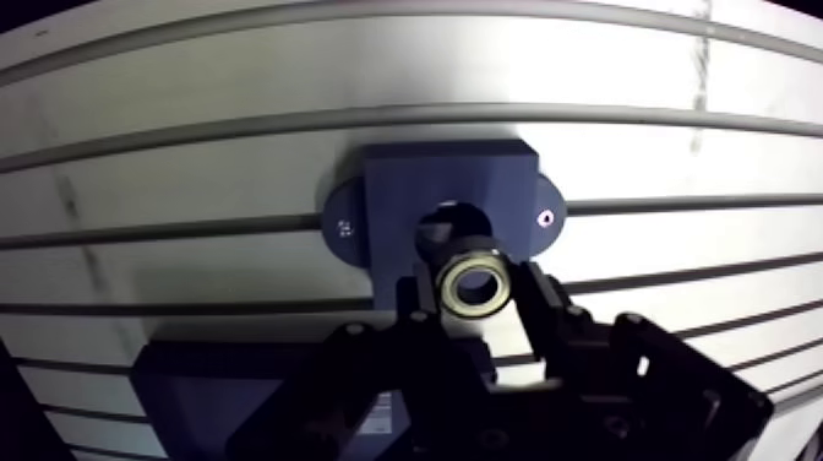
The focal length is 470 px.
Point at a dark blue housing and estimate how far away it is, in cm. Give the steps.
Position in the image: (404, 196)
Edges: (327, 245), (537, 168)
Size in pixels = √((537 − 327)² + (245 − 168)²) = 224 px
Physical size ≈ 10.4 cm
Depth = focal length × physical size ÷ size in pixels = 470 × 10.4 ÷ 224 = 21.8 cm
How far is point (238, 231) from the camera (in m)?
0.232
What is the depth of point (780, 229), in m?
0.244
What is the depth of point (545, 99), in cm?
20.4
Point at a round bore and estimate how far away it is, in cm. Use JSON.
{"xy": [451, 223], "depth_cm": 20.1}
